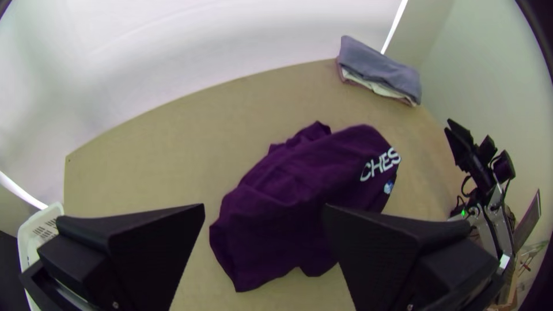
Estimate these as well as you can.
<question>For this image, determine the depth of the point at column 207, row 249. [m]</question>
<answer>Its depth is about 0.320 m.</answer>
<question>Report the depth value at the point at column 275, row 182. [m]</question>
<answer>Looks like 0.260 m.</answer>
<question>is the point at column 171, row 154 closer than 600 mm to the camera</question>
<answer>yes</answer>
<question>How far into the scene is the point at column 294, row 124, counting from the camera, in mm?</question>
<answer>I'd say 463 mm.</answer>
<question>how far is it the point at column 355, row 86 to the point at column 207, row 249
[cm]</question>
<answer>Close to 60.8 cm.</answer>
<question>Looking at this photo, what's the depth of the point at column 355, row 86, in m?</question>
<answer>It's roughly 0.556 m from the lens.</answer>
